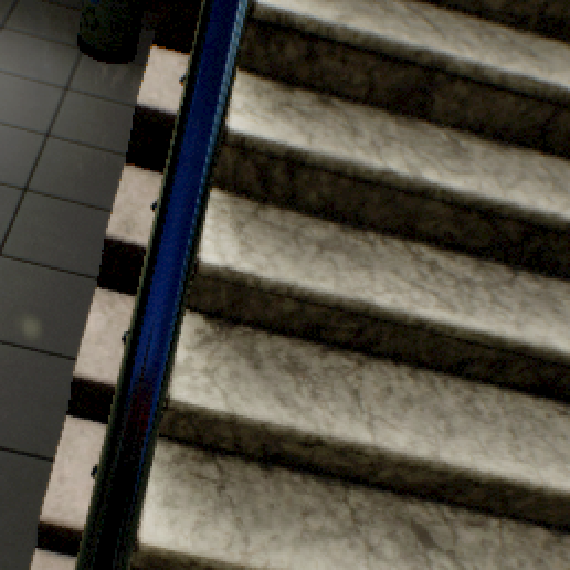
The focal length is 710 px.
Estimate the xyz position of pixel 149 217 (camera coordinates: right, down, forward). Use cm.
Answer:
(-34, -16, 179)

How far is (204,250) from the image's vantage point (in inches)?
69.3

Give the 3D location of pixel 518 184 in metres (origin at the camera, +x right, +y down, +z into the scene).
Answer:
(0.57, -0.23, 2.09)

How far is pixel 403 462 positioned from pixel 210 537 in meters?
0.50

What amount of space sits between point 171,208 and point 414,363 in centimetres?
121

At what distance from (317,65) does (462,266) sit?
66cm

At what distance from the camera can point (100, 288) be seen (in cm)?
180

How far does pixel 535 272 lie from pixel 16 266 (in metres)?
2.02

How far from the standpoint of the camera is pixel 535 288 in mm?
2097

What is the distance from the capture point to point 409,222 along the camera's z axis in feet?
6.74

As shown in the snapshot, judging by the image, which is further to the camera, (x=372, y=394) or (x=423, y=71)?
(x=423, y=71)

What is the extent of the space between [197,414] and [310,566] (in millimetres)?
445

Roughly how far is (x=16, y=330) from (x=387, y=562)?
1767 mm

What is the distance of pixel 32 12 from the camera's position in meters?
4.73

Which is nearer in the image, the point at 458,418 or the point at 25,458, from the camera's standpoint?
the point at 458,418

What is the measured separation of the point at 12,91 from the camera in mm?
4000

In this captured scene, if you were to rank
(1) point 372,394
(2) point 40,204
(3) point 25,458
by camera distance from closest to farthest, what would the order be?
1. (1) point 372,394
2. (3) point 25,458
3. (2) point 40,204

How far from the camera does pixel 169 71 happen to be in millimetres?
1965

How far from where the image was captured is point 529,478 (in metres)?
1.81

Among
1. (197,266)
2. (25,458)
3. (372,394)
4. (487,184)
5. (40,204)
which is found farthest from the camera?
(40,204)

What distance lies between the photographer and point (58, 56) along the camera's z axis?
4.43 metres

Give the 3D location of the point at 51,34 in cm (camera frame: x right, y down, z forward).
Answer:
(-146, -150, 460)

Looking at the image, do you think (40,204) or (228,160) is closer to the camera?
(228,160)
